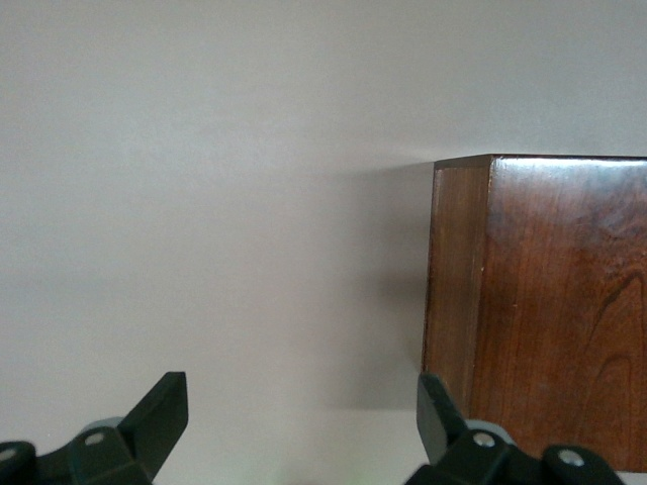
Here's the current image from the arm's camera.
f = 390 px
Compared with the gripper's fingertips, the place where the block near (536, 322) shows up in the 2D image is higher.
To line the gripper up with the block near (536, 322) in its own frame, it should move 22.8 centimetres to the right and 3.8 centimetres down.
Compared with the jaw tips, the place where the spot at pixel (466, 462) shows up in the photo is lower.
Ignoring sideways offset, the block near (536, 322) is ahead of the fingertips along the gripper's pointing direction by 23.9 centimetres.
